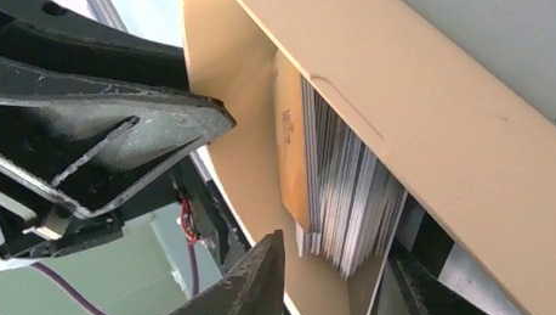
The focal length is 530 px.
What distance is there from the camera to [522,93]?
114 millimetres

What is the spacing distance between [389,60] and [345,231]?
0.076m

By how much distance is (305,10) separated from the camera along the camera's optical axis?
12.7cm

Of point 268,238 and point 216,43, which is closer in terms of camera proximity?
point 268,238

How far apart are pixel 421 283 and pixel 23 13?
0.188 meters

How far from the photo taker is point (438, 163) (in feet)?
0.311

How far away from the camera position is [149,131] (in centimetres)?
20.9

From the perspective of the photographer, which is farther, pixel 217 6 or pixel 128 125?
pixel 128 125

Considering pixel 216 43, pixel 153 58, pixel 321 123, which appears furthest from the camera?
pixel 153 58

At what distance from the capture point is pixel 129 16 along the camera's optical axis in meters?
0.495

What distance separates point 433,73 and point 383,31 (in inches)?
0.72

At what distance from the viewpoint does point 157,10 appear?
39.3cm

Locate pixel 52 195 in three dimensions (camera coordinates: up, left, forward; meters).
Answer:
(-0.016, 0.091, 0.224)

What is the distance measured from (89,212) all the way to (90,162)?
0.072 ft

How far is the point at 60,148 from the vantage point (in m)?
0.219

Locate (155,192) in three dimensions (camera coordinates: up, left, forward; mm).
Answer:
(-32, 106, 474)

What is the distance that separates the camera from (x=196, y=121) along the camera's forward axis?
201 millimetres

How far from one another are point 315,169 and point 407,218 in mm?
36

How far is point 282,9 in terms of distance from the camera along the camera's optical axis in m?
0.128

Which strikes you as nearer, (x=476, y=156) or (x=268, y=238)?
(x=476, y=156)

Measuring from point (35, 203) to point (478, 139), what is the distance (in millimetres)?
193

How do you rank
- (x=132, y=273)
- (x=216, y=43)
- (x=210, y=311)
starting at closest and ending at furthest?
(x=210, y=311)
(x=216, y=43)
(x=132, y=273)

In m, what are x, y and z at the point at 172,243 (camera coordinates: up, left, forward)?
(-0.135, 0.161, 0.829)
